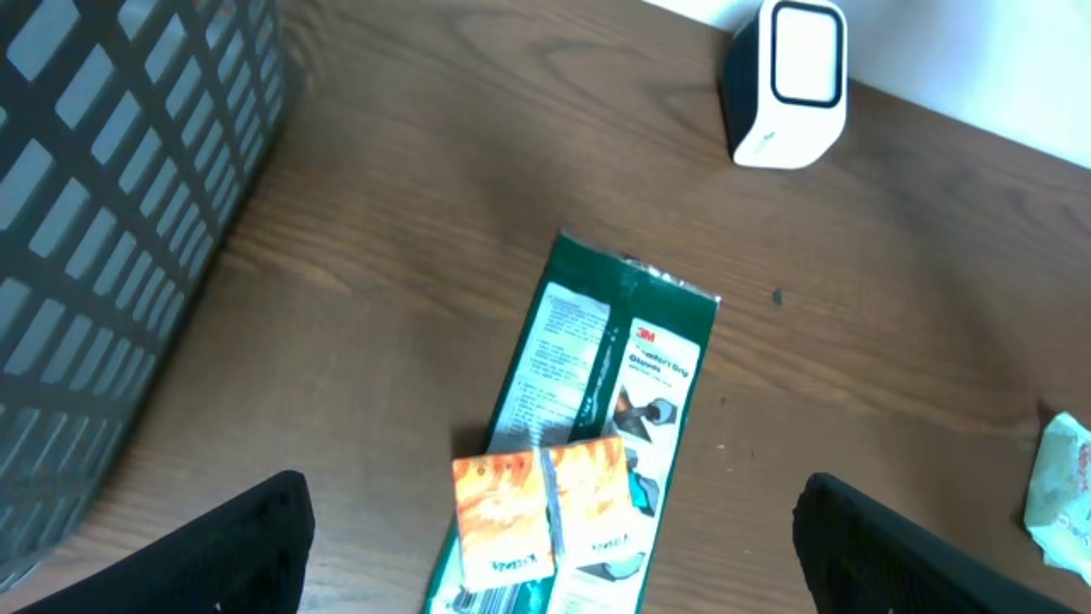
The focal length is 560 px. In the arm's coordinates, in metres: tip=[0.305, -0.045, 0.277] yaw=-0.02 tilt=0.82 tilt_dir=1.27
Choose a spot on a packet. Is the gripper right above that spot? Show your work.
Packet: pixel (604, 369)
Where the gripper would land: (421, 494)
Offset right in the picture ~ 0.123 m
Offset up in the picture ~ 0.088 m
Picture right, in the arm's axes = (cos(yaw), sin(yaw)) = (cos(-0.02), sin(-0.02)) = (1.000, -0.020)
Picture up, in the arm's axes = (-sin(yaw), cos(yaw)) = (0.020, 1.000)
Move = offset right * picture right + offset up * picture up = 0.123 * (1.000, -0.020) + 0.088 * (0.020, 1.000) = (0.125, 0.086) m
New position = tip + move = (0.305, -0.045) + (0.125, 0.086) = (0.430, 0.041) m
Distance to move = sqrt(0.125**2 + 0.086**2) = 0.152 m
Lined up (within 0.02 m)? 0.152 >= 0.02, so no
